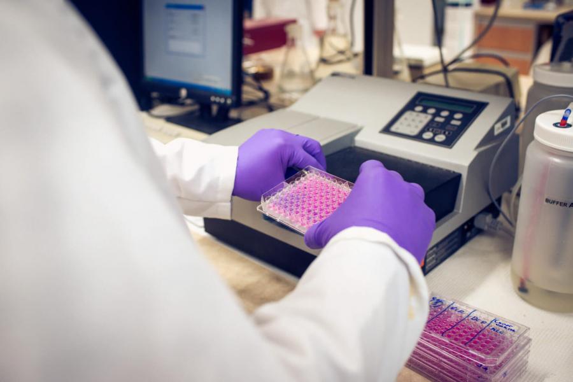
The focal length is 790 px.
camera proximity the clear plastic plate @ column 470, row 332 vs the lab instrument @ column 396, row 141:
the clear plastic plate
closer to viewer the glass bottle in background @ column 295, row 65 vs the purple nitrile glove @ column 381, row 211:
the purple nitrile glove
the spot at pixel column 144, row 86 farther than the spot at pixel column 114, row 261 by:
94.1 centimeters
camera range to the spot at pixel column 354, row 247:
79.6 centimeters
the spot at pixel column 123, row 42 camera range:
162.1 centimeters
distance between the purple nitrile glove @ column 381, row 211 and the spot at pixel column 123, row 42:
94.2 centimeters
